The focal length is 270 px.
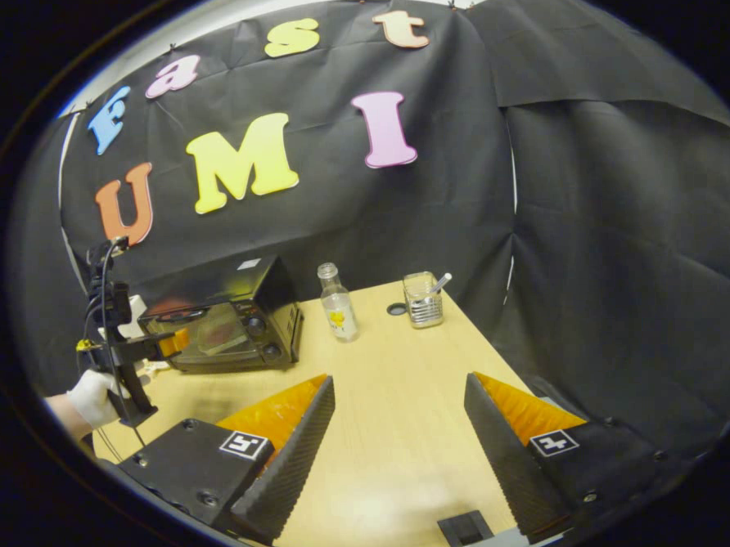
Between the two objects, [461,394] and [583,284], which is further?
[583,284]

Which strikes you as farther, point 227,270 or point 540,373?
point 540,373

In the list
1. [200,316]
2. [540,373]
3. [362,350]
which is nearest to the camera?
[200,316]

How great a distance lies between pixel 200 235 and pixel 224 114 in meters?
0.469

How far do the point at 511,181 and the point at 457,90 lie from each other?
0.427m

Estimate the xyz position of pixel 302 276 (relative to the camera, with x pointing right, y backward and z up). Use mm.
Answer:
(-201, -821, -11)

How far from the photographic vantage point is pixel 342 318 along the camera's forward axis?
53.0 centimetres

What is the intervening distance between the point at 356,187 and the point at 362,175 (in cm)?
4.6

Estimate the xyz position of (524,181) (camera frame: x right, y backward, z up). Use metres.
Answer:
(0.532, -0.717, 0.361)

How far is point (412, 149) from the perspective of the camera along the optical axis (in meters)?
0.715

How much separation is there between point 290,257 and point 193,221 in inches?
14.22

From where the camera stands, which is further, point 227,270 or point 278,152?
point 278,152

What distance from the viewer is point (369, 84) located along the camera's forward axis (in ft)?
2.073

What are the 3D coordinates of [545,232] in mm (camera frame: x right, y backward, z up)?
(578, -692, 156)

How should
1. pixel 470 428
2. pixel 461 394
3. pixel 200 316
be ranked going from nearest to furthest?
pixel 470 428 → pixel 461 394 → pixel 200 316

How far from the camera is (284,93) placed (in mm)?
621

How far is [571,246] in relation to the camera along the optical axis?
591 mm

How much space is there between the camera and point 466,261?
876mm

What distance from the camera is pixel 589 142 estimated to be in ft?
1.306

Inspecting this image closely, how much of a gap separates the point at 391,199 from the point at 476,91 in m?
0.571

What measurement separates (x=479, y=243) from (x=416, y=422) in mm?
728

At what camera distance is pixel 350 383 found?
1.454 ft

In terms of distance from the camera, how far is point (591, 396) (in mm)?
520
